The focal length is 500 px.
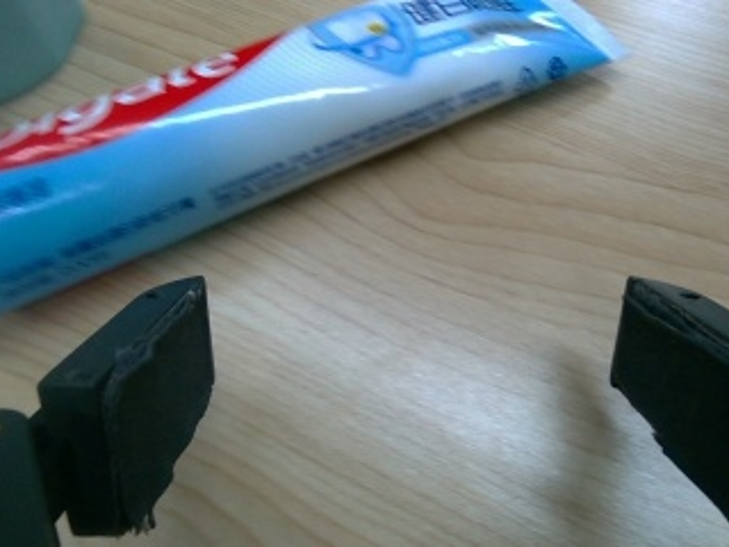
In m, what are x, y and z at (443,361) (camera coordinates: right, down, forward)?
(0.018, 0.021, 0.116)

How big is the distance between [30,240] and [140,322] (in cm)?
5.1

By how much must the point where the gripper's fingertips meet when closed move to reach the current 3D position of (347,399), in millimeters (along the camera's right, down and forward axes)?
(-14, 22, 1)

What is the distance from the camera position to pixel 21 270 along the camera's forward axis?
0.107m

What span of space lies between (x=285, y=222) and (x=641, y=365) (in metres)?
0.092

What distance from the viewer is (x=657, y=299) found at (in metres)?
0.078

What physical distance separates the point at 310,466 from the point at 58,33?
166mm

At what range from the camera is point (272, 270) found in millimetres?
130

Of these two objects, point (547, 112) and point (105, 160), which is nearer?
point (105, 160)

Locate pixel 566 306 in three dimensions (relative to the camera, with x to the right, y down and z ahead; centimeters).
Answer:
(4.9, 0.8, 12.0)

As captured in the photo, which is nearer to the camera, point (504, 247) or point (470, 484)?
point (470, 484)

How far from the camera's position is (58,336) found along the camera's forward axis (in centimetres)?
12.5

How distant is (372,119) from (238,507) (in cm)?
9.6

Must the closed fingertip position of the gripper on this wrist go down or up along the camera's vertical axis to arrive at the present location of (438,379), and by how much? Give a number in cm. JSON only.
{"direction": "down", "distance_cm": 1.8}

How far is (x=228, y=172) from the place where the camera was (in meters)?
0.118

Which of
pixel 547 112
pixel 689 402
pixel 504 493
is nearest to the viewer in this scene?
pixel 689 402

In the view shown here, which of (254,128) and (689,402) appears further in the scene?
(254,128)

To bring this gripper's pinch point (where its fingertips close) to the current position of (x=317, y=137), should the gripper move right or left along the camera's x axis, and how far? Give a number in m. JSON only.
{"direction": "left", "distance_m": 0.021}

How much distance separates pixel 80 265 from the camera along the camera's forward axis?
0.114 m

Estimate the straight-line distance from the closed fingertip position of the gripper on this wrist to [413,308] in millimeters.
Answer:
11

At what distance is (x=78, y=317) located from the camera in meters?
0.127

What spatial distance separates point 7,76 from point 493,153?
15.6 centimetres

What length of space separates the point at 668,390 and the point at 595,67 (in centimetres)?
12.0

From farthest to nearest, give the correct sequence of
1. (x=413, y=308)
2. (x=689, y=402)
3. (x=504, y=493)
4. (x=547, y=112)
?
(x=547, y=112), (x=413, y=308), (x=504, y=493), (x=689, y=402)

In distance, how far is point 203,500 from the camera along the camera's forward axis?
105 millimetres

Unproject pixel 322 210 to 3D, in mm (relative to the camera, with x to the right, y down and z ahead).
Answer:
(-12, -17, 137)

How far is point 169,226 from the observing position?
118mm
